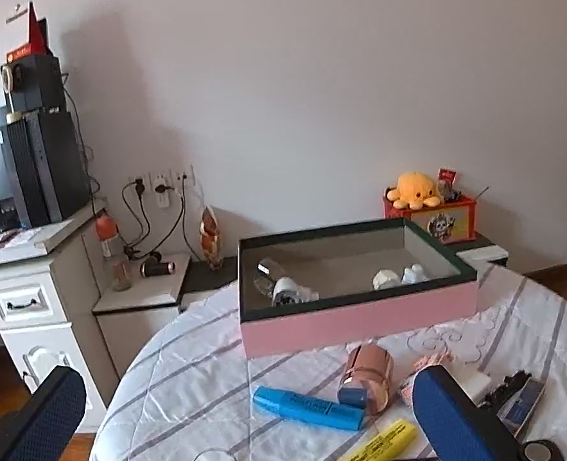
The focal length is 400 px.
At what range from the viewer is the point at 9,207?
1.311m

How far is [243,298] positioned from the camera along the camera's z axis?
0.442m

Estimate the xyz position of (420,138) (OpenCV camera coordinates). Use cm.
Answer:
(56.7, -38.0, 152.9)

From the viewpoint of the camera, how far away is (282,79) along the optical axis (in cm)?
141.5

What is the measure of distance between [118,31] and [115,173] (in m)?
0.570

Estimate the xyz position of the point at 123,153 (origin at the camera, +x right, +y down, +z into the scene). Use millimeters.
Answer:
(-611, -304, 1422)

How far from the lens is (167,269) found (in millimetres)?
1366

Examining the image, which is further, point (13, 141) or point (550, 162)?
point (550, 162)

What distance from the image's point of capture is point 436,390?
3.71 inches

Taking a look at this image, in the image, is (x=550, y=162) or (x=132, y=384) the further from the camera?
(x=550, y=162)

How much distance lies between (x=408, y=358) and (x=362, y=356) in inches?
2.99

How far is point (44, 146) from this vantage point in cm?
106.1

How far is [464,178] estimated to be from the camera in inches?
62.78

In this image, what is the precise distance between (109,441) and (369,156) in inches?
55.58

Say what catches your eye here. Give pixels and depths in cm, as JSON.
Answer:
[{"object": "blue highlighter", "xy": [310, 405], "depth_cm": 32.0}]

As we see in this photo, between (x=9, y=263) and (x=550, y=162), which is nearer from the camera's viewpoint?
(x=9, y=263)

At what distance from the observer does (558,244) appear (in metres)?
1.752

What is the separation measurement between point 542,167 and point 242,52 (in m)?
1.478
